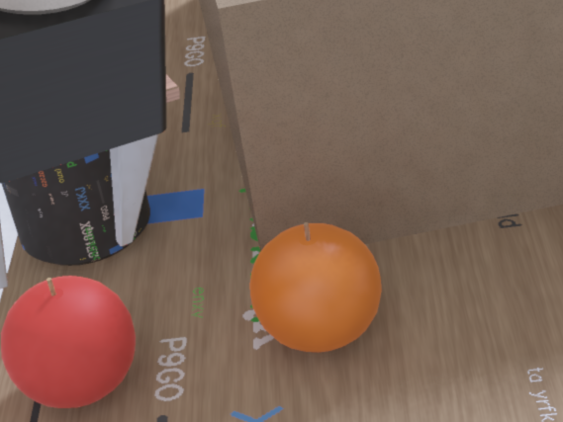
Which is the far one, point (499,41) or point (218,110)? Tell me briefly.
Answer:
Point (218,110) is further.
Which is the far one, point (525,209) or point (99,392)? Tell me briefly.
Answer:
Point (525,209) is further.
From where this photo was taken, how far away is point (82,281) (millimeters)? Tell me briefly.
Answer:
617 millimetres from the camera.
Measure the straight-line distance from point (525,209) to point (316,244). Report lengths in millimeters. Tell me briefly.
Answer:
Around 168 millimetres, point to point.
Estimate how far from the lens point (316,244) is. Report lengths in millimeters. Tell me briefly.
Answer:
Close to 611 millimetres.
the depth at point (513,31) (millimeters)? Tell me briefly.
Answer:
Somewhere near 646 millimetres.
